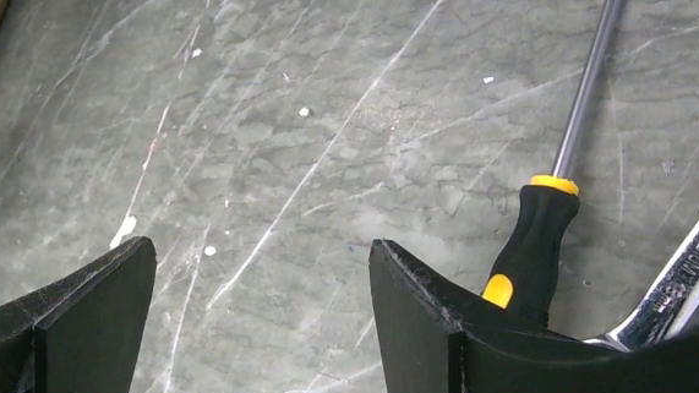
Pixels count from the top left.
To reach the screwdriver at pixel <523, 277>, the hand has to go right.
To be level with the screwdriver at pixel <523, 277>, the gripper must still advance 0.5 in.
